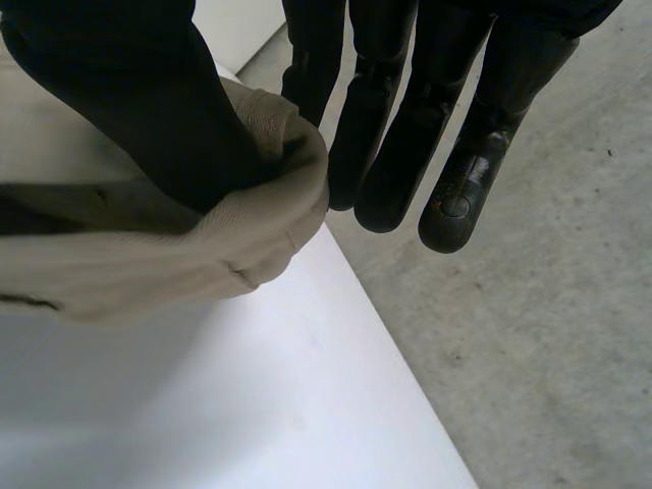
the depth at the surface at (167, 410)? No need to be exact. ~26 centimeters
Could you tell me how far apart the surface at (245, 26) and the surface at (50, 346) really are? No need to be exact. ~82 centimeters
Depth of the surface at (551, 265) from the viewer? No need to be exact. ~59 centimeters
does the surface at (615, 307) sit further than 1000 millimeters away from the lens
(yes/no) no
